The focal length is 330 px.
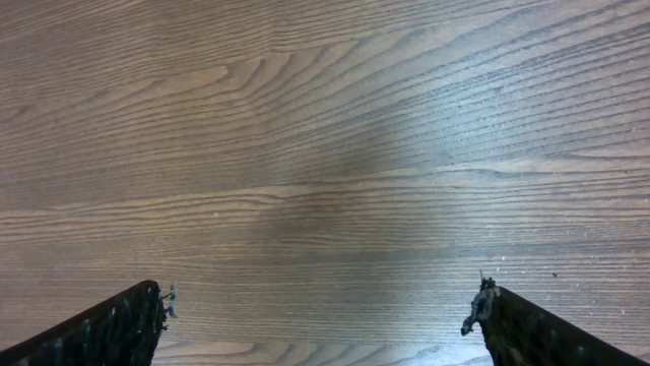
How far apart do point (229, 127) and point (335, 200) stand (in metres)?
0.129

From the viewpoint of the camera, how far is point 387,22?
28.7 centimetres

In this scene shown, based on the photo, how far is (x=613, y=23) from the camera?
0.822 ft

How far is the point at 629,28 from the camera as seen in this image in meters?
0.249

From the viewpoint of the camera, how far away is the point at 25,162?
392mm

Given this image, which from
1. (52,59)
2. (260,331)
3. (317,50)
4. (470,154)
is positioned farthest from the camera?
(52,59)

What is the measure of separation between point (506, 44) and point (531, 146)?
0.087m

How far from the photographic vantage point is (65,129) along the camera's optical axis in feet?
1.228

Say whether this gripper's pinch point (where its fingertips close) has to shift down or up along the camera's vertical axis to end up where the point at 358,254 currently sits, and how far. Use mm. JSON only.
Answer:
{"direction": "down", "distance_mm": 33}

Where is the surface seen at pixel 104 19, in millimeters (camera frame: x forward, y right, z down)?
(351, -238, -176)

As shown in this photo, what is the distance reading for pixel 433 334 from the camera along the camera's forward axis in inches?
11.88

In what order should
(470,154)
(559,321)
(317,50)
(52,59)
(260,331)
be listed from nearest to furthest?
(559,321), (470,154), (317,50), (260,331), (52,59)

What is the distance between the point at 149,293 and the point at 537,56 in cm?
30.9

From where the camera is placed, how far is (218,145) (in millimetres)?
333

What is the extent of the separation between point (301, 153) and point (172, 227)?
6.51 inches

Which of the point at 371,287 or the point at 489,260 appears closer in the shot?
the point at 489,260

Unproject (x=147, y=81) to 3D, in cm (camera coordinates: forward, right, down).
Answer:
(34.5, -18.8, -10.7)

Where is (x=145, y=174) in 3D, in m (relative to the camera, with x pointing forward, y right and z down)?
(0.355, -0.195, -0.010)

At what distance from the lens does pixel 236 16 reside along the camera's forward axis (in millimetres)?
317

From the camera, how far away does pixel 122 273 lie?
0.374m

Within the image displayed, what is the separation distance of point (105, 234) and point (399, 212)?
32.9cm

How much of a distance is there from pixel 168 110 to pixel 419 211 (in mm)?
272

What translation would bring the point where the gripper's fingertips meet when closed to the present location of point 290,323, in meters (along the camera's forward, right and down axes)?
(0.237, -0.034, 0.107)

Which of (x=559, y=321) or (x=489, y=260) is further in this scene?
(x=489, y=260)

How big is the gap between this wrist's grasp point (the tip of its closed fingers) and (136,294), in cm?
4.9

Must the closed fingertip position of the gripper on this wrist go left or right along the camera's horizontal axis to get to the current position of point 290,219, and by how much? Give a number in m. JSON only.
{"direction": "left", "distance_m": 0.033}

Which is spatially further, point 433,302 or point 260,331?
point 260,331
